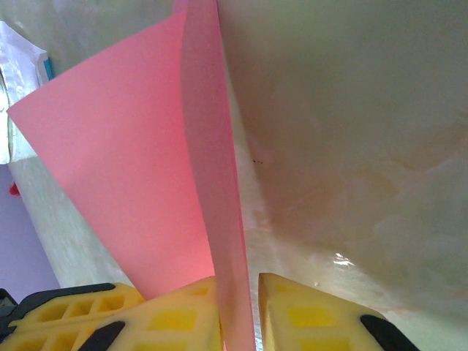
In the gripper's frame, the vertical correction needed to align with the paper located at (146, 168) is 2.4 centimeters up.
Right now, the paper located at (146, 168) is 6.3 centimeters from the gripper tips.
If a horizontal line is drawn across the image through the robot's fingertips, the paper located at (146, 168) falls above it.
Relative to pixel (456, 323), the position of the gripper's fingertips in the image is higher.
